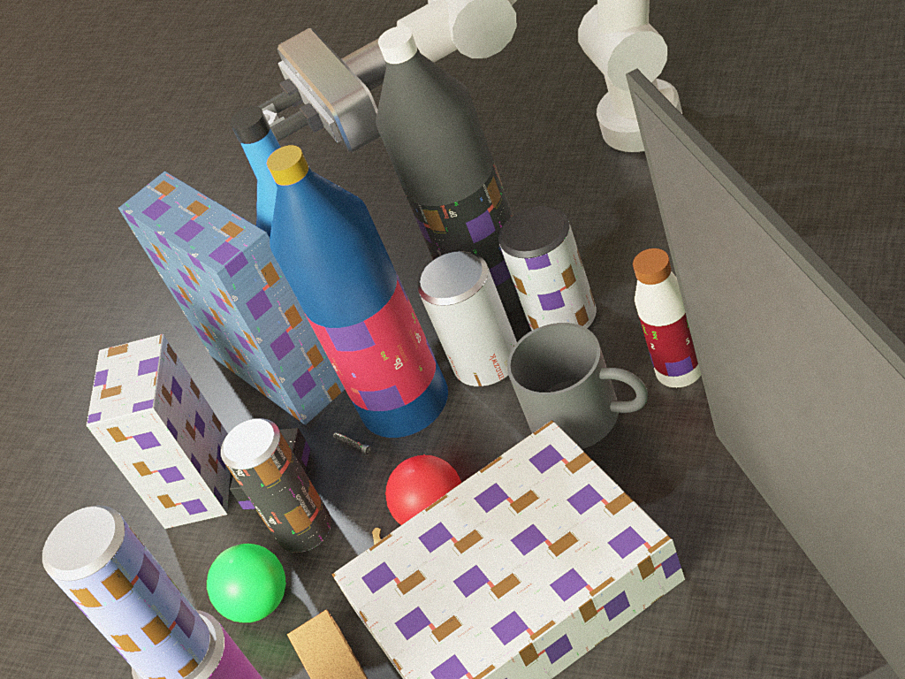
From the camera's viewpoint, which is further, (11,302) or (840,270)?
(11,302)

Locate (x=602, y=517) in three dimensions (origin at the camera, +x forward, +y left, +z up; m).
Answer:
(1.112, -0.119, -0.141)

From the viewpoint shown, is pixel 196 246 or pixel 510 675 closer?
pixel 510 675

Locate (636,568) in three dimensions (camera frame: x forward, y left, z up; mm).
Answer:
(1075, -141, -175)

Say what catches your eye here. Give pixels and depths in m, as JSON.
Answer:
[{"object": "mug", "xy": [562, 368], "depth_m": 1.280}, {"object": "can", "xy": [125, 593], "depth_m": 0.838}]

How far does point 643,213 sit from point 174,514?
549mm

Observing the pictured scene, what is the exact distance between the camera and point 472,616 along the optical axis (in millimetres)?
1086

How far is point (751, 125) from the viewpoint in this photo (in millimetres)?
1460

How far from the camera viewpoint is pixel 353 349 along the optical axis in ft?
4.01

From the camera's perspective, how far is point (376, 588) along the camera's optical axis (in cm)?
113.0

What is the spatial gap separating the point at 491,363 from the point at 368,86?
0.969ft

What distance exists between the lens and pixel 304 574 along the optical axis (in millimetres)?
1236

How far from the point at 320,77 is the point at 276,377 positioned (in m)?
0.29

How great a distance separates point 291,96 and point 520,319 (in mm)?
310

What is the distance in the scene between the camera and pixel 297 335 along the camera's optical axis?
4.268ft

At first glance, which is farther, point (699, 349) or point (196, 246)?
point (196, 246)

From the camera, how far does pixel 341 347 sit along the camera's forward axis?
1.22 m

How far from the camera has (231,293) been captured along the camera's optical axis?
122.8 cm
